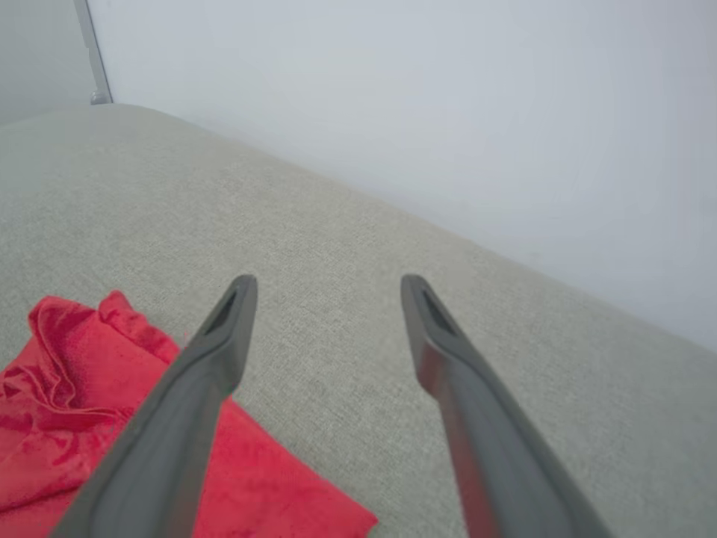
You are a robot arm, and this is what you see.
Query: How big is the depth gap between pixel (206, 100) and pixel (332, 247), in mm? Answer in a sentence.
Result: Measured from the camera, pixel (206, 100) sits behind pixel (332, 247) by 419 millimetres.
Query: Pixel (55, 134) is how far from the camera, in mm? Answer in a sentence.
Result: Relative to the camera, pixel (55, 134) sits at a depth of 469 millimetres.
Query: Tell me how far into the scene pixel (297, 477) sits, measured from the camera. In mm, please. Answer in a sentence.
Result: Pixel (297, 477) lies at roughly 193 millimetres from the camera.
Query: What's the distance to pixel (149, 477) from the camera position, in mm? Answer in a sentence.
Result: The range from the camera to pixel (149, 477) is 53 millimetres.
